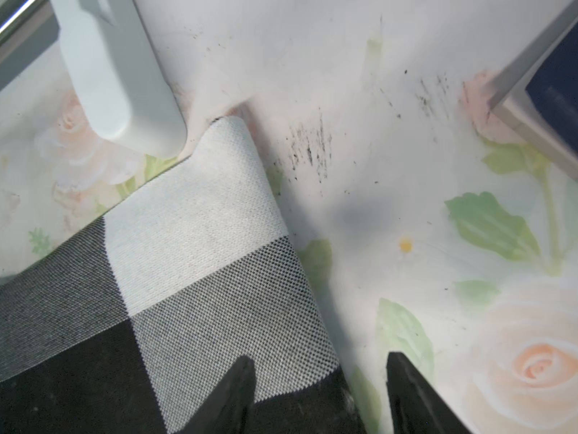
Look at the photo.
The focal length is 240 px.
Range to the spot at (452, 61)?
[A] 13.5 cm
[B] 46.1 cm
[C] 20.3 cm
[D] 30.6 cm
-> [A] 13.5 cm
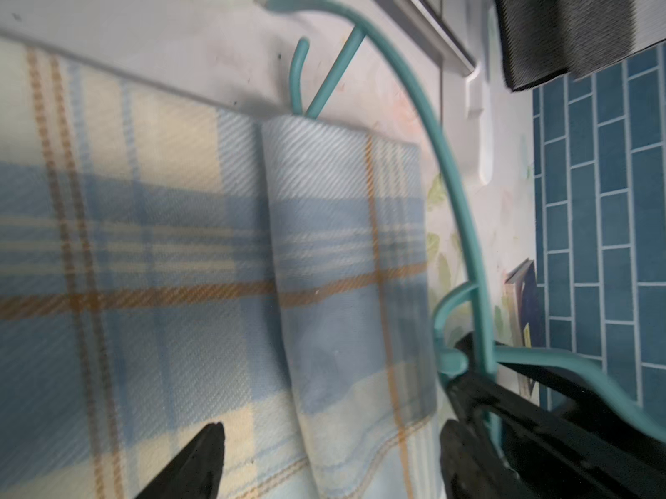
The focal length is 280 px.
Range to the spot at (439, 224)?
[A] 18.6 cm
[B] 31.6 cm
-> [B] 31.6 cm
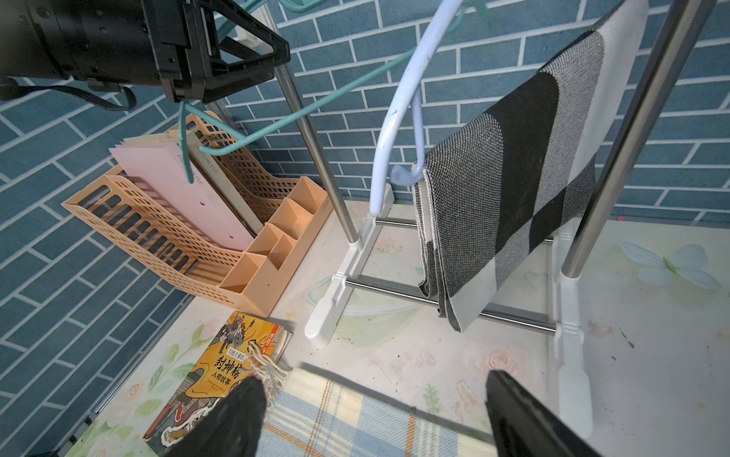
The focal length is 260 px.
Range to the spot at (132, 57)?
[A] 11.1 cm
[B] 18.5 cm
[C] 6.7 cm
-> [B] 18.5 cm
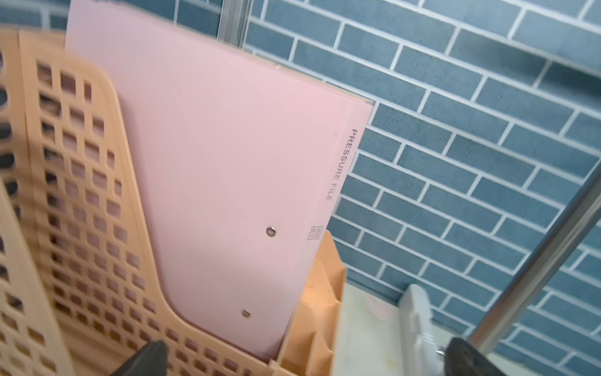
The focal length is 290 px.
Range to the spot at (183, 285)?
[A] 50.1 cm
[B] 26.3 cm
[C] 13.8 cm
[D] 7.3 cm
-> [B] 26.3 cm
